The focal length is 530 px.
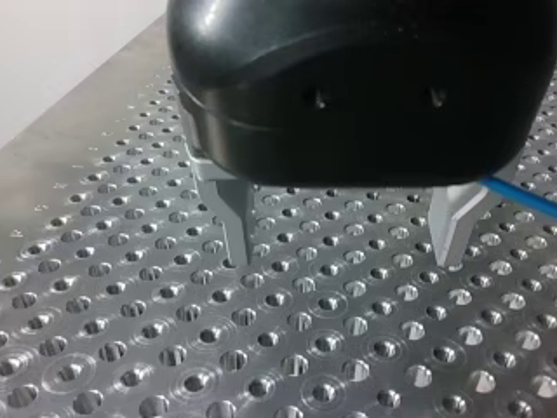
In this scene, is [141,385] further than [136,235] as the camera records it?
No

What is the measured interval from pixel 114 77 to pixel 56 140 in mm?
104

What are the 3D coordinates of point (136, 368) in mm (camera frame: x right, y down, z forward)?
(-45, 51, 171)

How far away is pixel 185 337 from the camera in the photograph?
182 millimetres

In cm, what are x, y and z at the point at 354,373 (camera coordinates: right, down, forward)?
(2.5, 5.4, 17.0)

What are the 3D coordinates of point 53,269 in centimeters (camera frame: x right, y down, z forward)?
(-9.0, 2.4, 21.7)

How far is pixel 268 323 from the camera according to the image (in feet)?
0.616

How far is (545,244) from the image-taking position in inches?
8.96

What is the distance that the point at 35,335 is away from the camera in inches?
7.23

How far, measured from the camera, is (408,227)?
23.8cm

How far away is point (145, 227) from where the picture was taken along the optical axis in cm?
23.9

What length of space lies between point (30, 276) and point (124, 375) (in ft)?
0.221

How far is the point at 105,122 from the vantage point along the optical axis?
32.9 cm

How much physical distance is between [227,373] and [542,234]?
0.510ft

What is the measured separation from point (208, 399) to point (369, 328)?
0.061 m

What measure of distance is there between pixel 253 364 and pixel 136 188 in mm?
126

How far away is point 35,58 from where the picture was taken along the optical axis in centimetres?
126.1

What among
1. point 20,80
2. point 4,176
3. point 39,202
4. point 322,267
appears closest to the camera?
point 322,267

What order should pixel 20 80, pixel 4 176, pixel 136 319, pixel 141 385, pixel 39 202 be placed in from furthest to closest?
pixel 20 80 > pixel 4 176 > pixel 39 202 > pixel 136 319 > pixel 141 385

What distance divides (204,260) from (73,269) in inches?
1.99

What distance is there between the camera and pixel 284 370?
171 millimetres

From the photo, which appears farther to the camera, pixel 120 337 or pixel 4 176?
pixel 4 176

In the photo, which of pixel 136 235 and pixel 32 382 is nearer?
pixel 32 382
